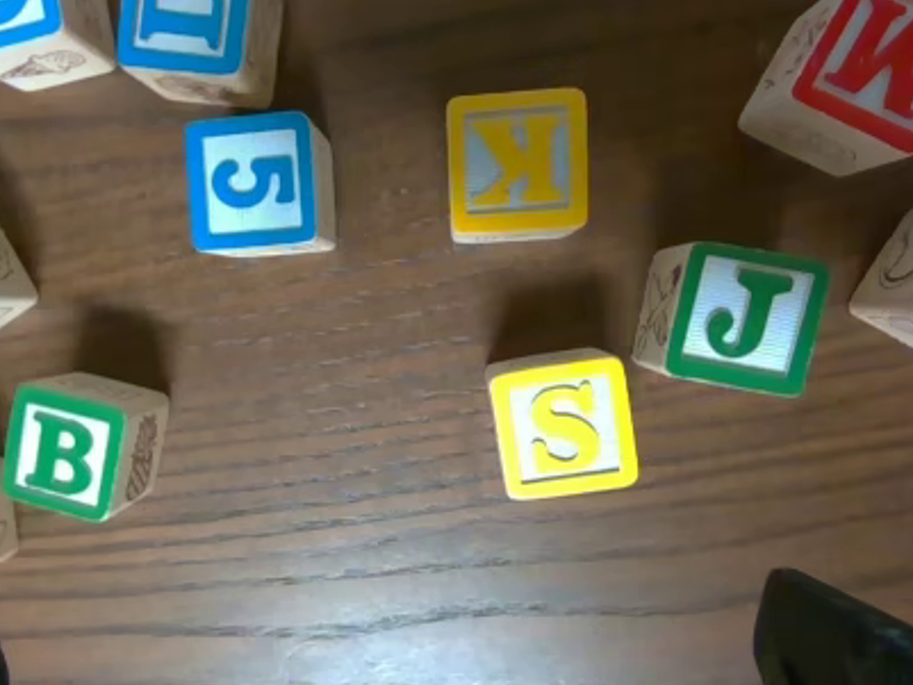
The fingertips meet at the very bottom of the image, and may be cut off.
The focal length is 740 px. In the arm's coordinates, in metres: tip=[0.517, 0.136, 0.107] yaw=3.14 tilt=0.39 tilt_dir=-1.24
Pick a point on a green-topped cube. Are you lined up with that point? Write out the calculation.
Green-topped cube: pixel (736, 299)
Where the gripper would land: (412, 491)
Gap right in the picture: about 0.072 m
Gap up in the picture: about 0.050 m
Picture right, in the arm's axes = (cos(yaw), sin(yaw)) = (cos(3.14), sin(3.14)) = (-1.000, 0.002)
Picture up, in the arm's axes = (-sin(yaw), cos(yaw)) = (-0.002, -1.000)
Move = gap right * picture right + gap up * picture up = 0.072 * (-1.000, 0.002) + 0.050 * (-0.002, -1.000) = (-0.072, -0.050) m
New position = tip + move = (0.517, 0.136) + (-0.072, -0.050) = (0.445, 0.086) m
Distance to move = sqrt((-0.072)^2 + (-0.050)^2) = 0.088 m
Lined up (within 0.02 m)? 0.088 >= 0.02, so no
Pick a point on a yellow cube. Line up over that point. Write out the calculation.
Yellow cube: pixel (558, 392)
Where the gripper would land: (412, 491)
Gap right in the picture: about 0.035 m
Gap up in the picture: about 0.029 m
Picture right, in the arm's axes = (cos(yaw), sin(yaw)) = (cos(3.14), sin(3.14)) = (-1.000, 0.002)
Picture up, in the arm's axes = (-sin(yaw), cos(yaw)) = (-0.002, -1.000)
Move = gap right * picture right + gap up * picture up = 0.035 * (-1.000, 0.002) + 0.029 * (-0.002, -1.000) = (-0.035, -0.029) m
New position = tip + move = (0.517, 0.136) + (-0.035, -0.029) = (0.482, 0.107) m
Distance to move = sqrt((-0.035)^2 + (-0.029)^2) = 0.045 m
Lined up already (within 0.02 m)? 0.045 >= 0.02, so no
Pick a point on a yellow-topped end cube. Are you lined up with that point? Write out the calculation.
Yellow-topped end cube: pixel (517, 130)
Where the gripper would land: (412, 491)
Gap right in the picture: about 0.025 m
Gap up in the picture: about 0.087 m
Picture right, in the arm's axes = (cos(yaw), sin(yaw)) = (cos(3.14), sin(3.14)) = (-1.000, 0.002)
Picture up, in the arm's axes = (-sin(yaw), cos(yaw)) = (-0.002, -1.000)
Move = gap right * picture right + gap up * picture up = 0.025 * (-1.000, 0.002) + 0.087 * (-0.002, -1.000) = (-0.025, -0.087) m
New position = tip + move = (0.517, 0.136) + (-0.025, -0.087) = (0.492, 0.049) m
Distance to move = sqrt((-0.025)^2 + (-0.087)^2) = 0.091 m
Lined up (within 0.02 m)? 0.091 >= 0.02, so no
